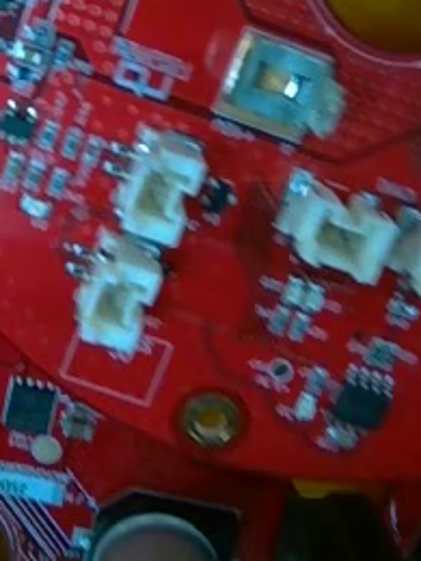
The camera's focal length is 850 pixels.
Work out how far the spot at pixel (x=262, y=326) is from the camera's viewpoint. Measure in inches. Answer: approx. 3.4 inches
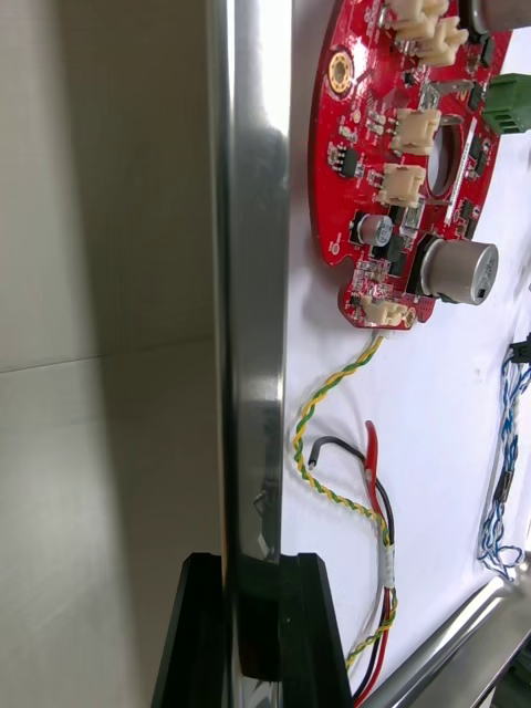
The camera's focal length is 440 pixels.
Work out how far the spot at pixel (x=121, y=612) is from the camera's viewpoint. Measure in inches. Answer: approx. 5.0 inches
